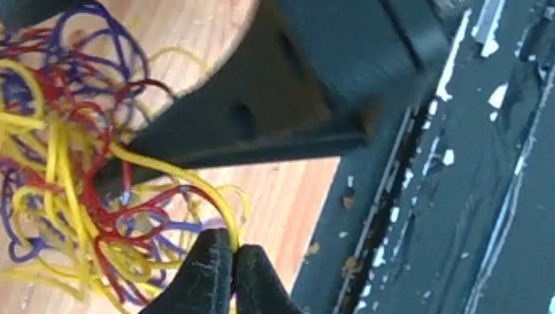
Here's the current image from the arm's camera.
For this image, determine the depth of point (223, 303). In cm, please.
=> The distance from the camera to point (223, 303) is 10.4 centimetres.
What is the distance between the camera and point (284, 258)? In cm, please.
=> In camera coordinates, point (284, 258) has a depth of 33.8 centimetres.
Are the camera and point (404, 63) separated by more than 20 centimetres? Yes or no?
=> no
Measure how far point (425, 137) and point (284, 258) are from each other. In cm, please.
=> The vector from point (425, 137) to point (284, 258) has a length of 9.7 centimetres.
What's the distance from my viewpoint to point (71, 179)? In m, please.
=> Point (71, 179) has a depth from the camera of 0.175 metres.
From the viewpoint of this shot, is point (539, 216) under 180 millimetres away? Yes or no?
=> no
